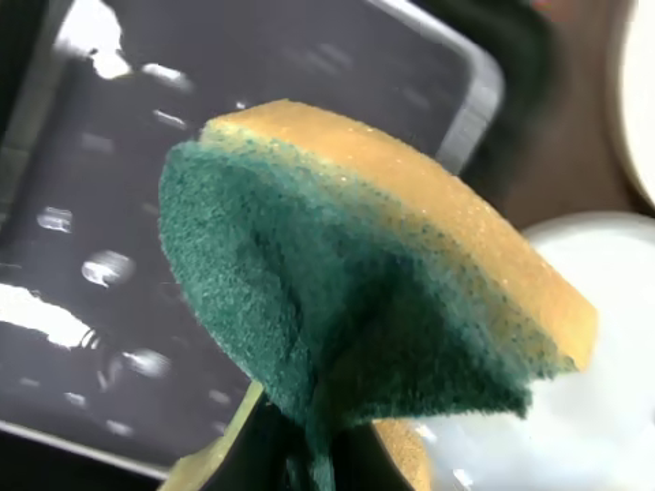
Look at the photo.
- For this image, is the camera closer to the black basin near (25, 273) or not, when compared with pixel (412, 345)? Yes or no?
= No.
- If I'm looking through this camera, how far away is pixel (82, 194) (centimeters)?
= 18.5
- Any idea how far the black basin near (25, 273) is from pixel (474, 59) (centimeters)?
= 21.8
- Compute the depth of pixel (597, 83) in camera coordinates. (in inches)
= 8.1
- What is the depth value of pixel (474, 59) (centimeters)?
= 19.4
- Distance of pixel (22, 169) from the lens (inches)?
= 7.1
